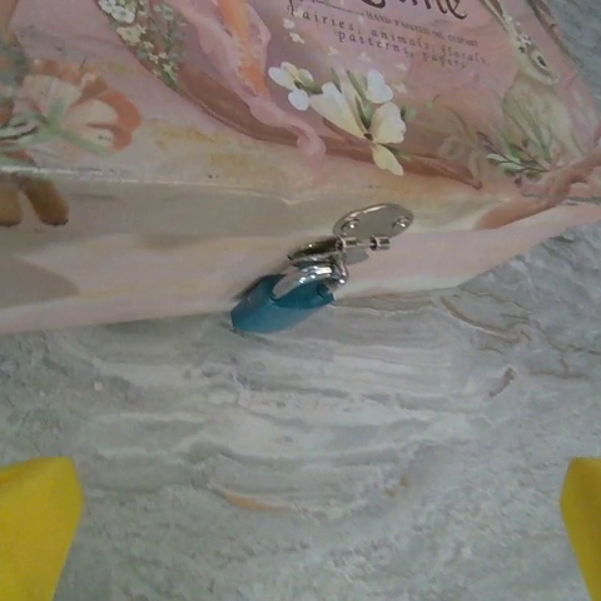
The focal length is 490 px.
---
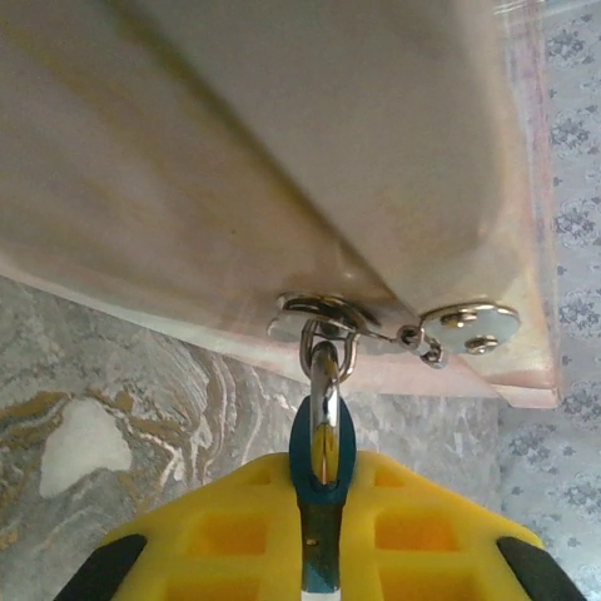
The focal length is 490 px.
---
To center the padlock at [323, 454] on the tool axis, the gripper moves 0.0 centimeters to the right and 1.7 centimeters up.
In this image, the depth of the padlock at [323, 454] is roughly 7.7 centimeters.
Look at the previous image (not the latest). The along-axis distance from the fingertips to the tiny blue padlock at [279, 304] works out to 6.1 centimeters.
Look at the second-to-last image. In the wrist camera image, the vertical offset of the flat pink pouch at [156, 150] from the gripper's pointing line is 5.8 centimeters up.
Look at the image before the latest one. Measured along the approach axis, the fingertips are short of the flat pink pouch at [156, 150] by 2.0 centimeters.
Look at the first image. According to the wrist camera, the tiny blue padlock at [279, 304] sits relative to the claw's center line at 0.9 centimeters up.
